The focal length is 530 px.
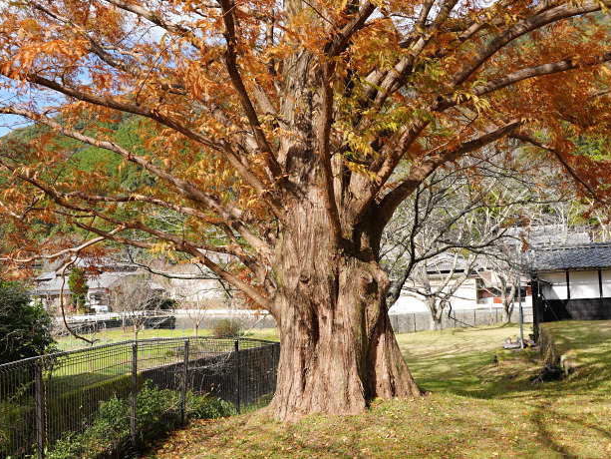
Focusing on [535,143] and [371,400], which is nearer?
[371,400]

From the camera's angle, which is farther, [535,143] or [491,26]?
[535,143]

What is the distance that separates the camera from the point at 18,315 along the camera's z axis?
12246 mm

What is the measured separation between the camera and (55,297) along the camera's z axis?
3167cm

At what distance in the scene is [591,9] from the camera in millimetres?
5583

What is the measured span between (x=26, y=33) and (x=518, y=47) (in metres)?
7.67

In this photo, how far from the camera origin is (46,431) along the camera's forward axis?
6.25m

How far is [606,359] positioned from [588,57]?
8.50 m

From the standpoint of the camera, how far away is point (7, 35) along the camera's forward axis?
19.5 ft

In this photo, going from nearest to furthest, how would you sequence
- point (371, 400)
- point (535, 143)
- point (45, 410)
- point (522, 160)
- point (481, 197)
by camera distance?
point (45, 410), point (371, 400), point (535, 143), point (481, 197), point (522, 160)

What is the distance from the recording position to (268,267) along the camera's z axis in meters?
8.24

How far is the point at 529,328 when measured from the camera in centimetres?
3027

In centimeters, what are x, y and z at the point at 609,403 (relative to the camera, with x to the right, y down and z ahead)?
(465, 266, 791)

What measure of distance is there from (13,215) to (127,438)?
138 inches

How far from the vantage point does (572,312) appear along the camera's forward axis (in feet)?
78.1

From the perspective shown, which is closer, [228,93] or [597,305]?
[228,93]

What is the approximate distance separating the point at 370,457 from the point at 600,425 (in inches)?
127

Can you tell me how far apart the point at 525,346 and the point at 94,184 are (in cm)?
1779

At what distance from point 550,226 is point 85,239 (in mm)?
31798

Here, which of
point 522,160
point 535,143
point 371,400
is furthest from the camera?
point 522,160

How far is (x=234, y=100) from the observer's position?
9.28 m

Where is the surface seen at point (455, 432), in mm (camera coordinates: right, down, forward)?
(1825, 2475, 6371)

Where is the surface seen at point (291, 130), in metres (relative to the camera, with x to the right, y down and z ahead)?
(-0.21, -1.51, 8.04)
